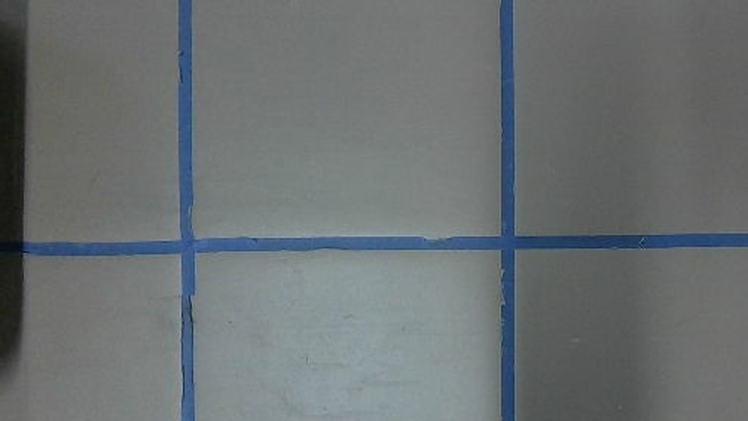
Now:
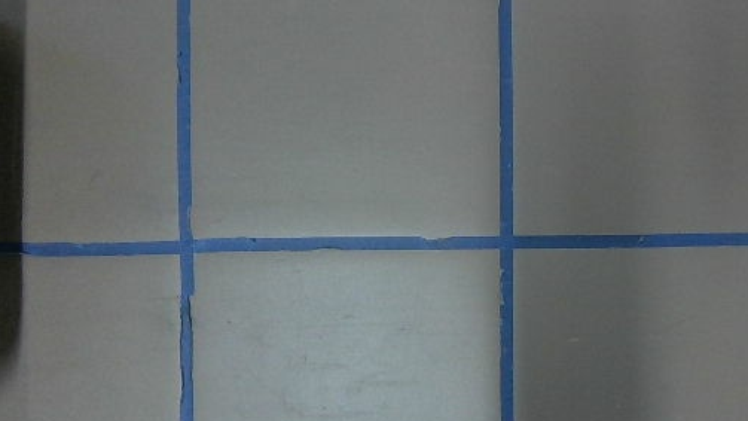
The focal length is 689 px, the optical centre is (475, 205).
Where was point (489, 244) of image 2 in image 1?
[490, 244]
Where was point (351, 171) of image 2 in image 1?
[352, 171]
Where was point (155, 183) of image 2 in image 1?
[156, 183]
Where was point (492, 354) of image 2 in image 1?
[494, 355]
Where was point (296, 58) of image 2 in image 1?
[298, 58]
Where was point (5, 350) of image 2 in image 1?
[5, 350]
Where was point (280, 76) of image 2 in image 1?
[281, 76]
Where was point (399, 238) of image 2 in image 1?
[400, 238]
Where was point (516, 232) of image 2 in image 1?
[517, 233]
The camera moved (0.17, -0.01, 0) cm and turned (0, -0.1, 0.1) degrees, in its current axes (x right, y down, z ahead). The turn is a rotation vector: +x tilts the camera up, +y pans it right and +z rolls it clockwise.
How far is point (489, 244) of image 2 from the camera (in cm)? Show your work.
In image 1: (490, 244)
Lens distortion: small
Corrected for the turn = (490, 244) rotated by (0, 0.1, -0.1) degrees = (491, 244)
Shift in x = 491 - 489 = 2 px, too small to triangulate
Depth ~ 52.1 cm
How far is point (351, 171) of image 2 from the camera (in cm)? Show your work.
In image 1: (352, 171)
Lens distortion: small
Corrected for the turn = (352, 171) rotated by (0, 0.1, -0.1) degrees = (353, 171)
Shift in x = 353 - 351 = 2 px, too small to triangulate
Depth ~ 52.0 cm
